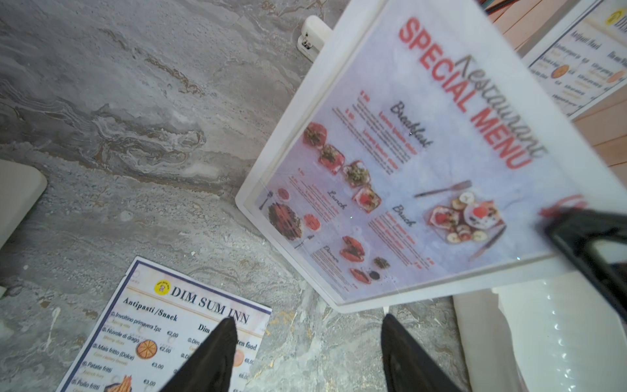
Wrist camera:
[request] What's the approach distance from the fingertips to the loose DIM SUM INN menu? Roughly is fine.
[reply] 6 centimeters more.
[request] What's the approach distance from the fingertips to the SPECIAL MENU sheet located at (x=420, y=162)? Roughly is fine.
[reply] 5 centimeters more.
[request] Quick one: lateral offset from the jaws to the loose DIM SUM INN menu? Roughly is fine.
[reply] Just about 12 centimeters left.
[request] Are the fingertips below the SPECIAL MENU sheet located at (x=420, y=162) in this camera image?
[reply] Yes.
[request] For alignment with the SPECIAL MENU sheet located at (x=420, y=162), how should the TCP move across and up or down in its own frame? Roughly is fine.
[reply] The gripper should go 6 centimeters right and 5 centimeters up.
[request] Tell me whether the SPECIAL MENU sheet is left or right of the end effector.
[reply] Going by the photo, right.
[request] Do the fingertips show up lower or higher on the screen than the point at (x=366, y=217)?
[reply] In the frame, the fingertips appear lower than the point at (x=366, y=217).
